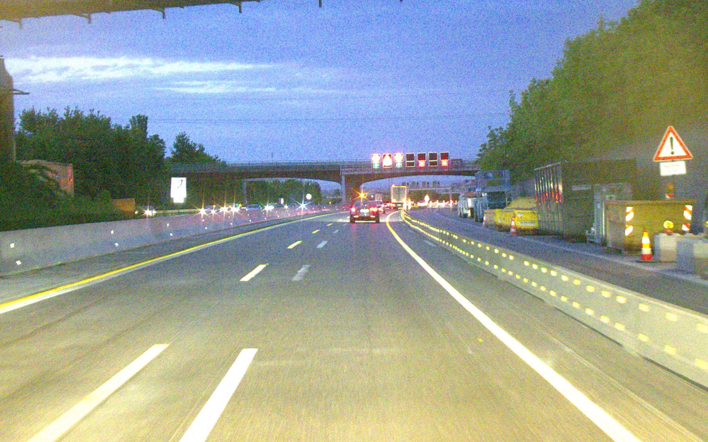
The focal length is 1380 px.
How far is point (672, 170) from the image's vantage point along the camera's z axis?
40.4m

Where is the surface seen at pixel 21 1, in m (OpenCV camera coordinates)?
(-5.97, -3.93, 24.86)

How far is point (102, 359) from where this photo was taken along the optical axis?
13.0 metres

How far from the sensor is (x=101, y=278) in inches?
995

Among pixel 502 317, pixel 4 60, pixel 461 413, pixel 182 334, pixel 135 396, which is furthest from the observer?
pixel 4 60

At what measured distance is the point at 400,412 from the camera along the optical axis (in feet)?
32.2

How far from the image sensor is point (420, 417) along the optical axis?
959 centimetres

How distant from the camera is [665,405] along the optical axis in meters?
10.1

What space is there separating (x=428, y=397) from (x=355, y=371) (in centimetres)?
156

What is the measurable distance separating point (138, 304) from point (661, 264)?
47.4 ft

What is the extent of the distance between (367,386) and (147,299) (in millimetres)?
9411

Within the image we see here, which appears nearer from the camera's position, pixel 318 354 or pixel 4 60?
pixel 318 354

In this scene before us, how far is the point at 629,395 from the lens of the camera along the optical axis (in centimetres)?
1058

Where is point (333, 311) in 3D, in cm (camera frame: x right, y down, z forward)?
(-28, 120, 1851)

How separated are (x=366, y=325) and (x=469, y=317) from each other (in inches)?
63.1

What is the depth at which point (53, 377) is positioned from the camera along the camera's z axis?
461 inches

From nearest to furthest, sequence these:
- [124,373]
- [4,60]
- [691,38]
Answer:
1. [124,373]
2. [4,60]
3. [691,38]

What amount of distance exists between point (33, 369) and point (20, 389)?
1.14 meters

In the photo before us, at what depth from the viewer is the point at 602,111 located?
73.7m

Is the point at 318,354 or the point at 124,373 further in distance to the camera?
the point at 318,354

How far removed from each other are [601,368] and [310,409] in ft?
11.2

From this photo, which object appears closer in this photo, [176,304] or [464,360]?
[464,360]

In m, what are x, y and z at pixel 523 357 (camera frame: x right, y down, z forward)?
(1.61, 1.29, 13.18)
